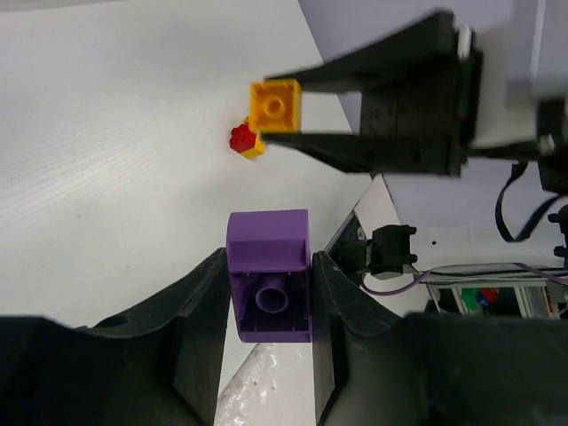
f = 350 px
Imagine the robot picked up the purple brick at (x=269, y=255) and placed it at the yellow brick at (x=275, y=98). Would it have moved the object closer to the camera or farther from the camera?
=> Farther.
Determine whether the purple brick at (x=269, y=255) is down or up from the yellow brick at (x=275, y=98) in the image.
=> Down.
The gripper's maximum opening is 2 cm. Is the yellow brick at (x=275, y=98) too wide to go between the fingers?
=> Yes.
